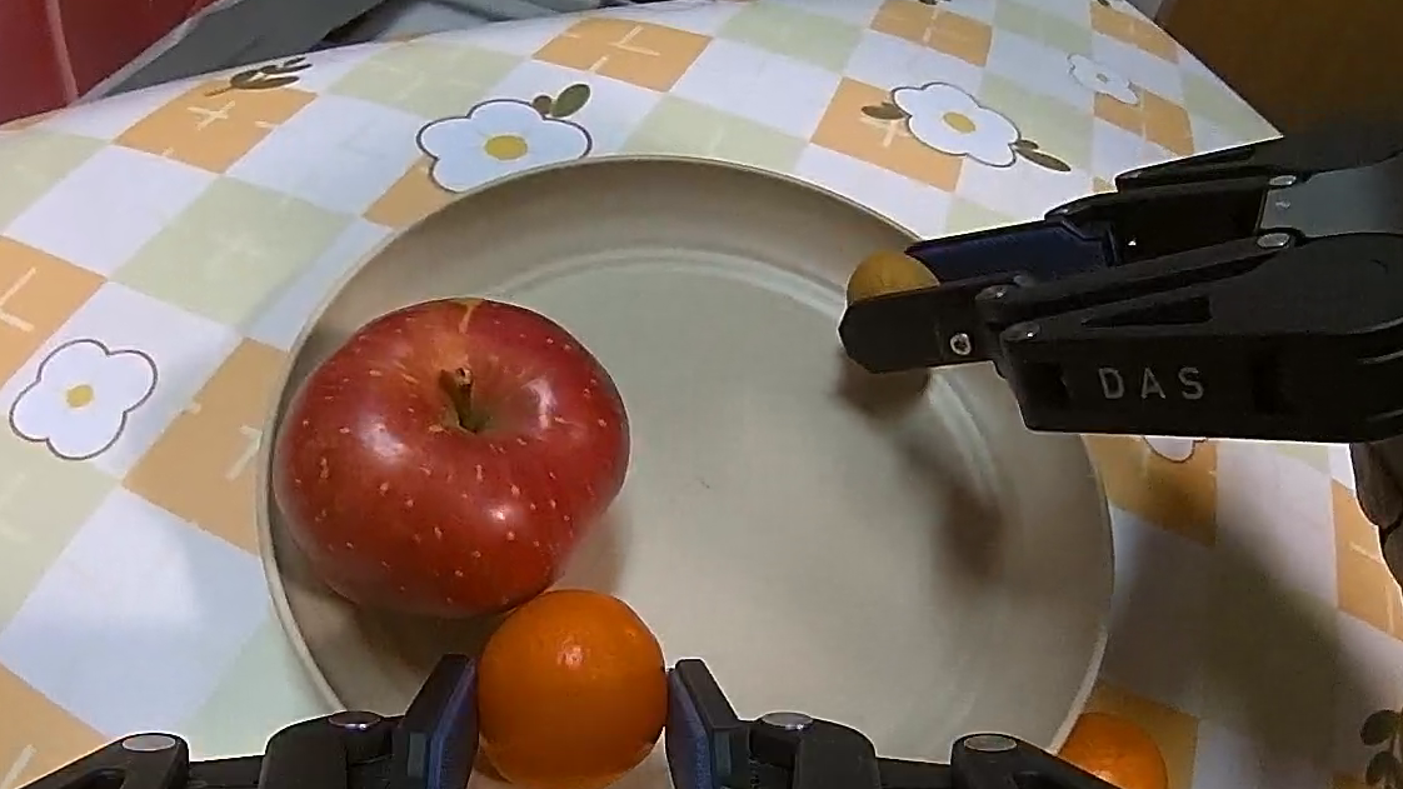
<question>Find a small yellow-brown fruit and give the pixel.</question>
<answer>(880,274)</answer>
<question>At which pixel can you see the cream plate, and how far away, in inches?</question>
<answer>(837,515), 8.8 inches</answer>
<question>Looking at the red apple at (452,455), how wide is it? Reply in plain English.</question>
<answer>The estimated width of the red apple at (452,455) is 2.3 inches.</answer>
